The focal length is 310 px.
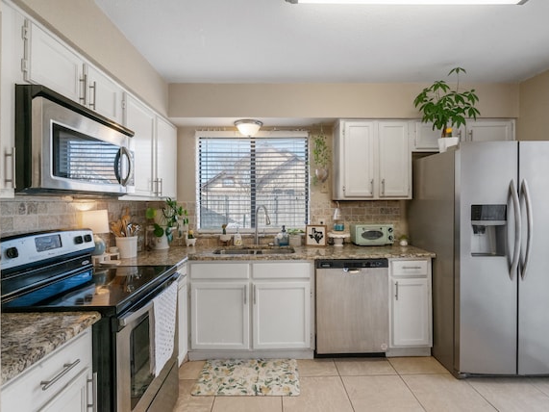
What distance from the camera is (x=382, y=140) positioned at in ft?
9.98

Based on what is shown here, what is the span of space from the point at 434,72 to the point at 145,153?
259cm

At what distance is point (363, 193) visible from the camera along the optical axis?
3053mm

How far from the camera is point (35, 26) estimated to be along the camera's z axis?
1372mm

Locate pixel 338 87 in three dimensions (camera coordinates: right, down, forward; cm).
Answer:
(63, -115, 301)

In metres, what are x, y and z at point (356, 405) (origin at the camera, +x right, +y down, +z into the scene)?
(0.55, 1.35, 2.10)

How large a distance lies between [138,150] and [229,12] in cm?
118

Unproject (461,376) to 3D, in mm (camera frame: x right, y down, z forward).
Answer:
(1429, 1307, 2366)

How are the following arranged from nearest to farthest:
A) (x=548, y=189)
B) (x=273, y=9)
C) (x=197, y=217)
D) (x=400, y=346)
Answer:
(x=273, y=9), (x=548, y=189), (x=400, y=346), (x=197, y=217)

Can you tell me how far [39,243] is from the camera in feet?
4.93

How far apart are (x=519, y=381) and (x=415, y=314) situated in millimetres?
826

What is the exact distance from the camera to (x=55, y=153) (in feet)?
4.34

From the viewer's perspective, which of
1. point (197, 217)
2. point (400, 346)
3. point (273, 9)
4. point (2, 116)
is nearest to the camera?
point (2, 116)

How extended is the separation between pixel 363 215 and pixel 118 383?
268 cm

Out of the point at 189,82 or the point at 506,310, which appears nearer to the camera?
the point at 506,310

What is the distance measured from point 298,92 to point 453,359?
8.65ft

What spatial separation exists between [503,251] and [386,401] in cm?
139

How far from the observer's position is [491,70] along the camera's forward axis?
274 cm

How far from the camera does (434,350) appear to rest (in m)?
2.72

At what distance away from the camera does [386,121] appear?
3046 millimetres

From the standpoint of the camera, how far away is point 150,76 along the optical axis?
2.59 m

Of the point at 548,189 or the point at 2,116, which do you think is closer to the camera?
the point at 2,116
